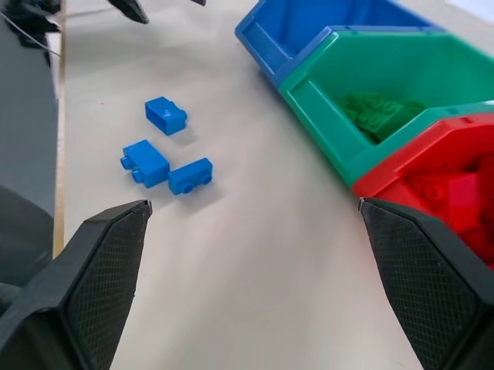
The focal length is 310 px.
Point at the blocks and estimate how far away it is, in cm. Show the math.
Position in the image: (166, 116)
Endpoints: (148, 101), (182, 129)
Apparent span = √((182 − 148)² + (129 − 101)²) = 44 px
Real span ≈ 3.6 cm
Depth = focal length × real span / apparent span = 310 × 3.6 / 44 = 25.4 cm
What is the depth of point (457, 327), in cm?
5.9
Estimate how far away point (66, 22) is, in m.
0.361
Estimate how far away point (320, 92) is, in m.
0.248
